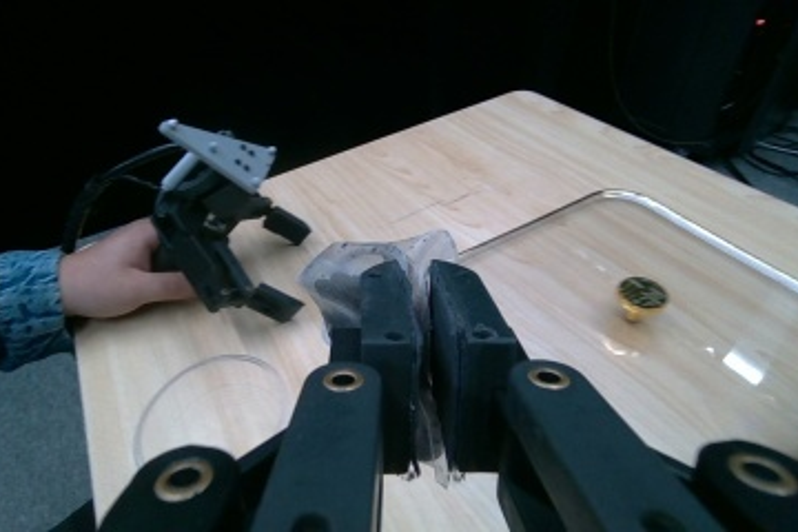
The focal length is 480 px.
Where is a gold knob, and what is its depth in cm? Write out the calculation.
Position in the image: (643, 295)
Edges: (621, 304), (662, 288)
Apparent span = √((662 − 621)² + (304 − 288)²) = 44 px
Actual span ≈ 3.2 cm
Depth = focal length × actual span / apparent span = 480 × 3.2 / 44 = 34.9 cm
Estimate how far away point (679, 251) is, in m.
0.41
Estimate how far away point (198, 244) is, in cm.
33.7
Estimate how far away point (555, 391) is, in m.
0.07
